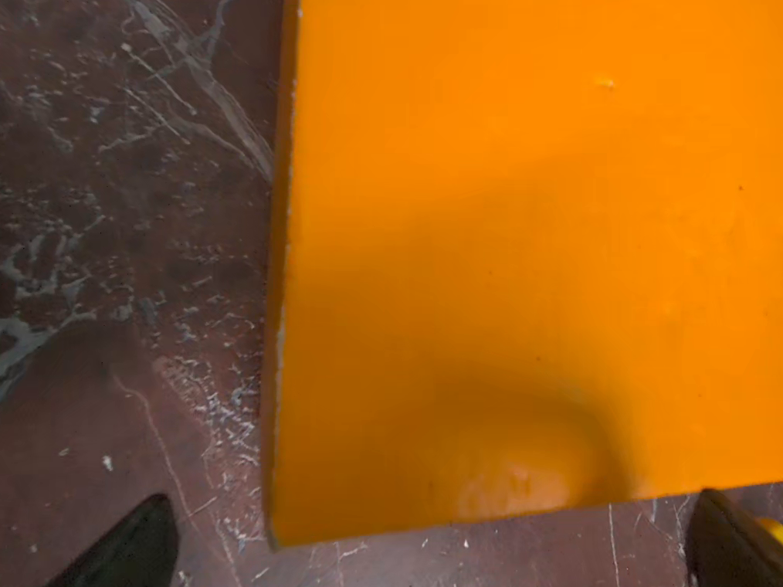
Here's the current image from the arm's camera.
Determine if the end effector, advanced 10 centimetres along its pointing direction, would still be short of the orange box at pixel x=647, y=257. Yes or no?
No.
What translation, sideways and vertical only, points the jaws at the orange box? I need it in centimetres. No need to be exact. Write numbers in words.
Five centimetres to the right; three centimetres up.
